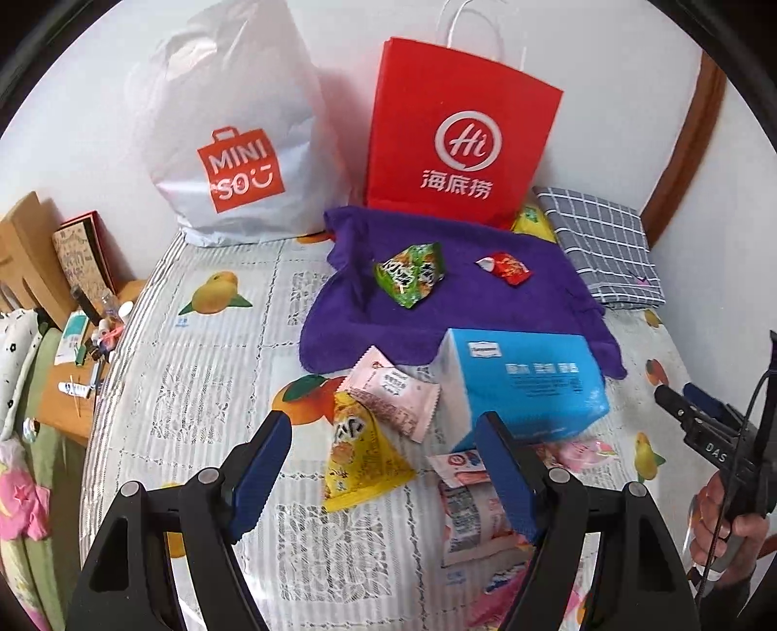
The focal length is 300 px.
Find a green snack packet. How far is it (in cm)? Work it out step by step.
Position in the image: (408, 277)
Edge pixels: (384, 290), (442, 260)
Size in the image = sqrt((442 - 384)**2 + (290 - 260)**2) = 65 px
Physical size ~ 7.0 cm
Depth = focal length * physical size / size in the image = 300 * 7.0 / 65 = 32.3 cm
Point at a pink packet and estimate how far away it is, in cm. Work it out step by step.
Position in the image: (403, 402)
Edge pixels: (352, 368), (431, 416)
Size in the image = sqrt((431 - 352)**2 + (416 - 368)**2) = 92 px
Physical size ~ 7.7 cm
Depth = focal length * physical size / size in the image = 300 * 7.7 / 92 = 25.1 cm
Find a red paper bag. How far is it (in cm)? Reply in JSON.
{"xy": [460, 124], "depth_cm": 27.8}
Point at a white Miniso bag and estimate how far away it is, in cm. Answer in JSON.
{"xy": [238, 145], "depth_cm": 24.3}
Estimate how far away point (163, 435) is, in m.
0.196
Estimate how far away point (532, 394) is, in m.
0.205
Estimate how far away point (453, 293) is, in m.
0.342
